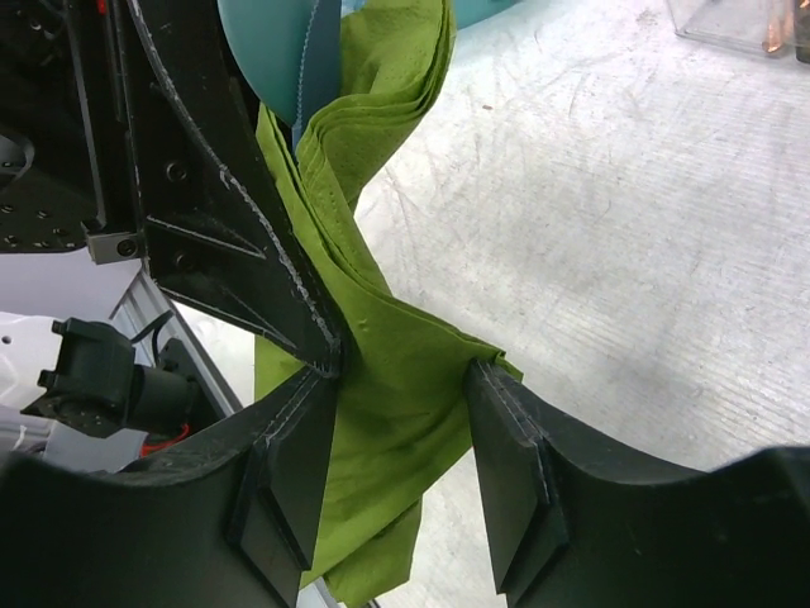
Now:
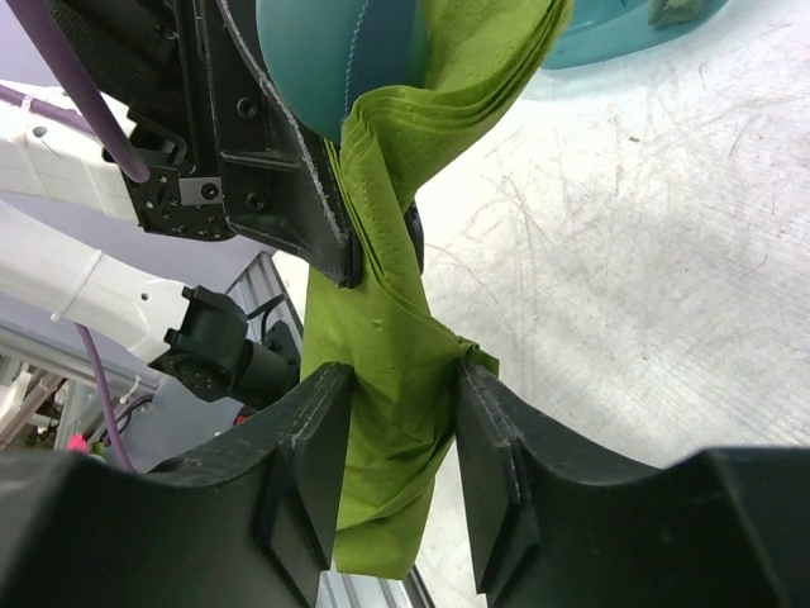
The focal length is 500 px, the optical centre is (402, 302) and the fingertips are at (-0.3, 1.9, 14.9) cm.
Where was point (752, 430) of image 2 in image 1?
[617, 361]
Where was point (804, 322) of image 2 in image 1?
[646, 257]
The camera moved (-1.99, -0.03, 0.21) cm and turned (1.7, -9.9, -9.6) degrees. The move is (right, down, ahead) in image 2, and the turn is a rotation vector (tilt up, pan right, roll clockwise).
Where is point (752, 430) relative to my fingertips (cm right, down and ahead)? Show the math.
Same point in image 1: (617, 361)
Lens distortion: small, but the shift is too small to rely on once the turn is undone
Depth ≈ 25.6 cm
Right of the camera ≈ 18.2 cm
Down from the camera ≈ 6.6 cm
Offset = (right, down, depth) - fingertips = (18.2, 6.6, 25.6) - (-0.3, 1.9, 14.9) = (18.5, 4.7, 10.7) cm
If I closed now, would that point be between the fingertips? no
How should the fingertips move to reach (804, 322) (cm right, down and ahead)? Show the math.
Same point in image 1: (646, 257)
Lens distortion: small, but the shift is too small to rely on once the turn is undone
Depth ≈ 26.5 cm
Right of the camera ≈ 21.6 cm
Down from the camera ≈ 1.1 cm
Offset = (right, down, depth) - fingertips = (21.6, 1.1, 26.5) - (-0.3, 1.9, 14.9) = (21.9, -0.8, 11.6) cm
If I closed now, would that point be between the fingertips? no
